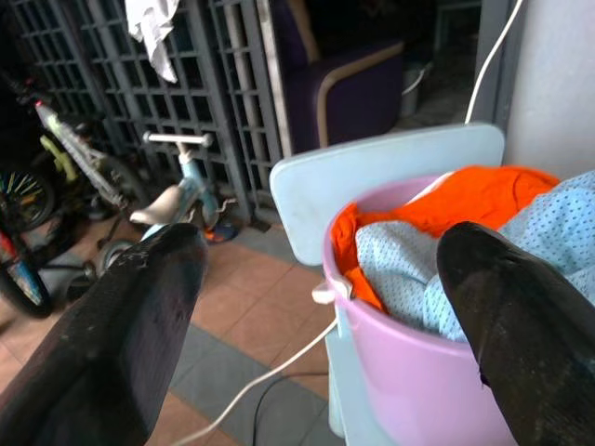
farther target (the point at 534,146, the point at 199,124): the point at 199,124
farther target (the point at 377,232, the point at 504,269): the point at 377,232
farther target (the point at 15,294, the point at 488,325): the point at 15,294
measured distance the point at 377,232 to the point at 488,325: 40.3 cm
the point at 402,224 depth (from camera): 49.8 cm
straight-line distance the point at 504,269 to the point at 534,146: 101.5 cm
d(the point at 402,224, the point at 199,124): 115.4 cm
